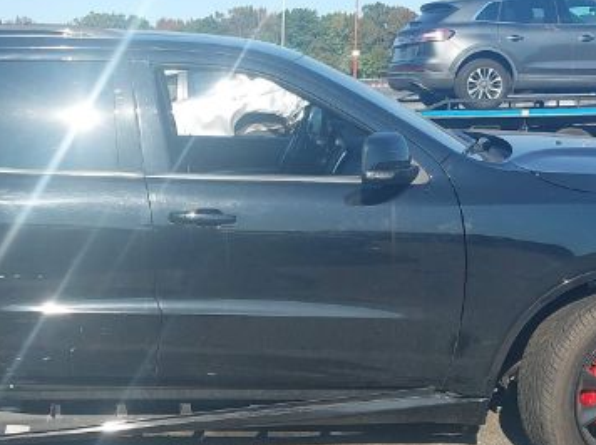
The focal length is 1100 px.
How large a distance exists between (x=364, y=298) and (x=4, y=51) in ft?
5.95

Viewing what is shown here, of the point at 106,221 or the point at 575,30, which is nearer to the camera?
the point at 106,221

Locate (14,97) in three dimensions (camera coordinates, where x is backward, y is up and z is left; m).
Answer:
(-4.49, 0.52, 1.18)

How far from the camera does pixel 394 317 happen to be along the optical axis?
14.8ft

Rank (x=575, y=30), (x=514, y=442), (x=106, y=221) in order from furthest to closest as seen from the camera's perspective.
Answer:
1. (x=575, y=30)
2. (x=514, y=442)
3. (x=106, y=221)

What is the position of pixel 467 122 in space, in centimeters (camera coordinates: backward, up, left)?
(-1509, 132, -222)

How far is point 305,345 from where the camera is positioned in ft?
14.7

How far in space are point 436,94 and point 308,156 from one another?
10877mm

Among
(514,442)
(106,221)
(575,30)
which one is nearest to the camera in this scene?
(106,221)

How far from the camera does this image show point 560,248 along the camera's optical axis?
180 inches

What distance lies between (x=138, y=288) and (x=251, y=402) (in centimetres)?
67

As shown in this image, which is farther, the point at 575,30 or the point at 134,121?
the point at 575,30

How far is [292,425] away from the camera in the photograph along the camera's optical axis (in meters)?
4.53

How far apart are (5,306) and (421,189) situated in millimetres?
1743

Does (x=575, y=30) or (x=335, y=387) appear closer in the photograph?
(x=335, y=387)

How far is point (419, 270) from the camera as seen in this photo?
451 centimetres

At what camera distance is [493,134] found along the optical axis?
5700 millimetres

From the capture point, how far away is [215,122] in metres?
5.01

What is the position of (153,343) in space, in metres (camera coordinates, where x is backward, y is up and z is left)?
(-4.41, -0.49, 0.58)

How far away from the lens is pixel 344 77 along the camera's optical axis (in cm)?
494

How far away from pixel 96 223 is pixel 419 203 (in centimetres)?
130

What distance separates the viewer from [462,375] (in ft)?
15.2

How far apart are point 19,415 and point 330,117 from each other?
71.2 inches
